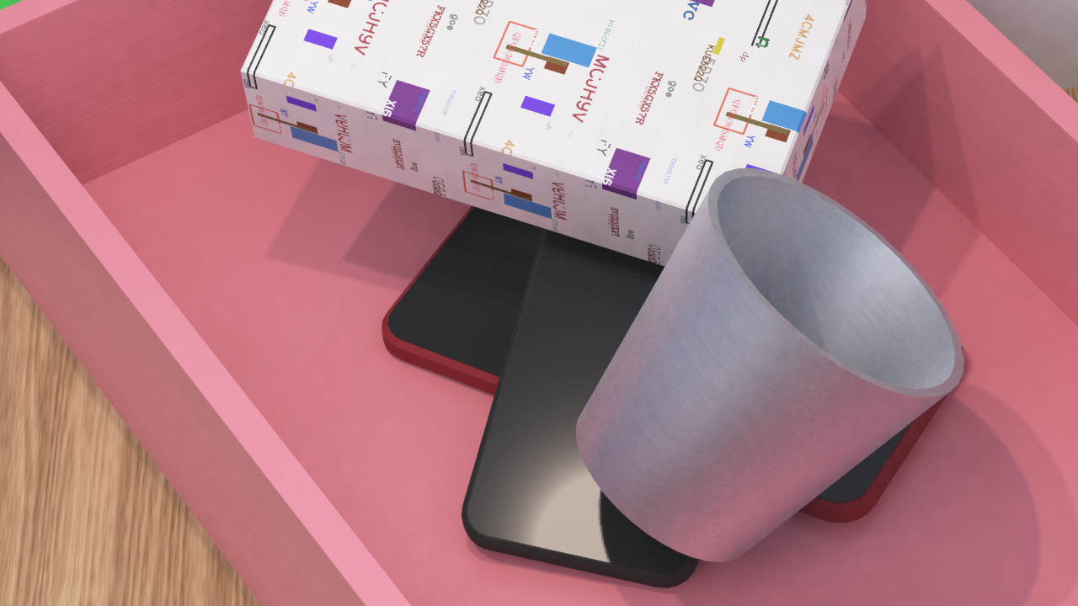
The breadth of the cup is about 3 in.
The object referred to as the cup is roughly 4 in long.
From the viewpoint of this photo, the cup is 40 in away.
